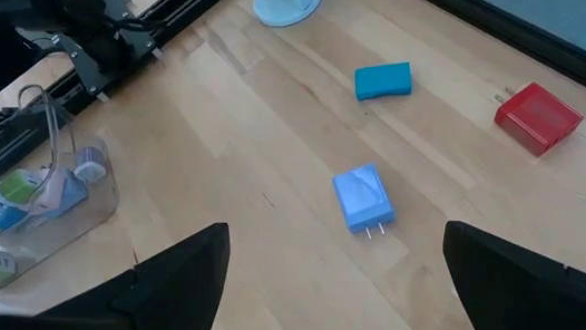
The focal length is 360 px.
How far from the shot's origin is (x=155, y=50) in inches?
22.38

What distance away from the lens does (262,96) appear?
1.562 ft

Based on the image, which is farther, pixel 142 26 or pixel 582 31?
pixel 142 26

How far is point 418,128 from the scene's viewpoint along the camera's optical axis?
15.21 inches

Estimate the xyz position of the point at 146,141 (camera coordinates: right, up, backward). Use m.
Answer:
(-0.202, 0.033, -0.508)

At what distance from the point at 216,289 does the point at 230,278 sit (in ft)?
0.989

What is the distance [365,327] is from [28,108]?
21.93 inches

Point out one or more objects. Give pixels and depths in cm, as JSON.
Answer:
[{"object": "red block", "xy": [539, 116], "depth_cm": 32.4}, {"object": "teal block", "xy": [383, 80], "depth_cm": 41.0}]

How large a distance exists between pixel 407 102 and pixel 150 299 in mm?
386

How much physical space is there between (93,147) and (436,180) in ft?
1.436

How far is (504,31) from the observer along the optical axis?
0.393 m

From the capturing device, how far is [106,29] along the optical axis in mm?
535

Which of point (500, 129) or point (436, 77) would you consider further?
point (436, 77)

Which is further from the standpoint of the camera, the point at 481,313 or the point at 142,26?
the point at 142,26

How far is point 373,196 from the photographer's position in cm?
34.2

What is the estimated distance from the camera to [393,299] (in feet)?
1.053

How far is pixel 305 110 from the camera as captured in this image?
17.48 inches

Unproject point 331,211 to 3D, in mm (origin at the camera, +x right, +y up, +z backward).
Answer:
(41, -49, -377)
